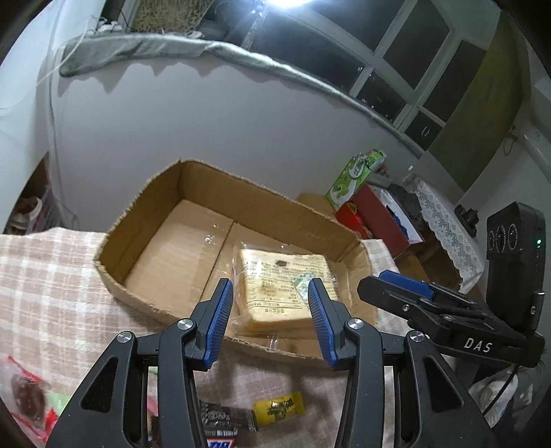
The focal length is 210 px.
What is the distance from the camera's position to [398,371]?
0.06 m

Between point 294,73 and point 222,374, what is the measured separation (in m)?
0.65

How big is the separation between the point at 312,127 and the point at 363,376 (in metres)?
0.70

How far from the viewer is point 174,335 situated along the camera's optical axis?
6.9 cm

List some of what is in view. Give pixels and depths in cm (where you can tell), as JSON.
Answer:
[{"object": "checked cloth", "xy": [52, 276]}, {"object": "bread packet", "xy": [284, 288], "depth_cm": 19.9}, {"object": "yellow candy", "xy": [279, 407], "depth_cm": 14.4}, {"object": "dark wrapped bar", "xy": [226, 419]}, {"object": "red-and-clear packet", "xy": [28, 400]}, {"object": "cardboard box", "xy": [214, 190], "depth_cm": 25.3}]

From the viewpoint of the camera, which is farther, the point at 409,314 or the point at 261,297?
the point at 261,297

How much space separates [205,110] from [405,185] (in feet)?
3.70

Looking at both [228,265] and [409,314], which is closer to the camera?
[409,314]

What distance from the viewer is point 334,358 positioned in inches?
2.52

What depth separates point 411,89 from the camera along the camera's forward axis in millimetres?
1294

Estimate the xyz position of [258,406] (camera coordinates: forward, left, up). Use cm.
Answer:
(14.2, 1.2, -16.0)

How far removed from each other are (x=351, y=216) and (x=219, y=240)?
2.185ft

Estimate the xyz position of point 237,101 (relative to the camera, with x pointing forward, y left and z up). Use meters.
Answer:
(0.493, 0.092, 0.344)

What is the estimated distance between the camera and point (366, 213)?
0.77m

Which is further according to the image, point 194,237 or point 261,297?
point 194,237

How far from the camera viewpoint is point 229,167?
0.66m

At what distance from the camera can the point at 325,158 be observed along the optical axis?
75.8 cm

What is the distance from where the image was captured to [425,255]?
120.4 cm
